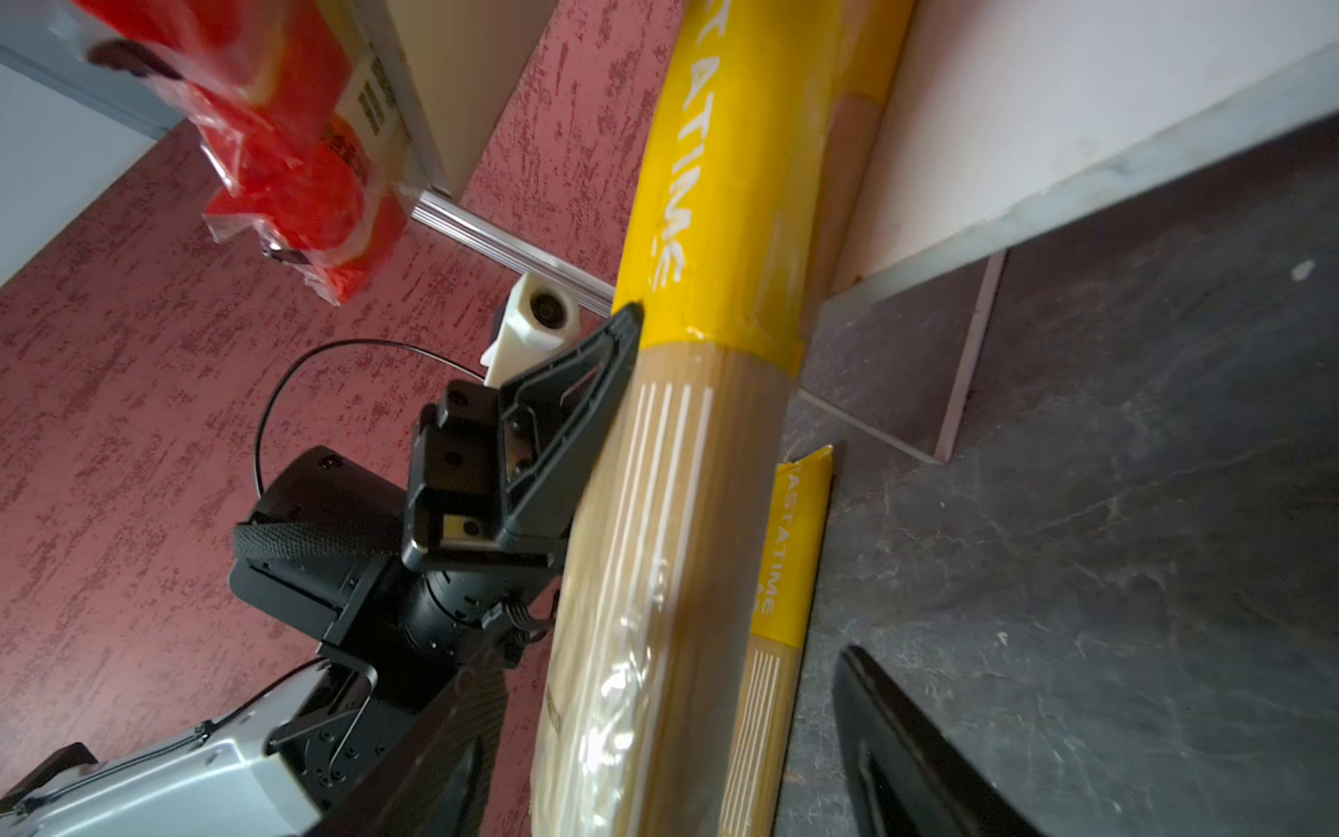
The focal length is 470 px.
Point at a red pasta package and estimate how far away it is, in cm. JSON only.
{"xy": [272, 74], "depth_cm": 11.0}
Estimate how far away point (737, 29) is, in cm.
13.6
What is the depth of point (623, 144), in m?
0.598
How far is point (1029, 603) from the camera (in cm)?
22.6
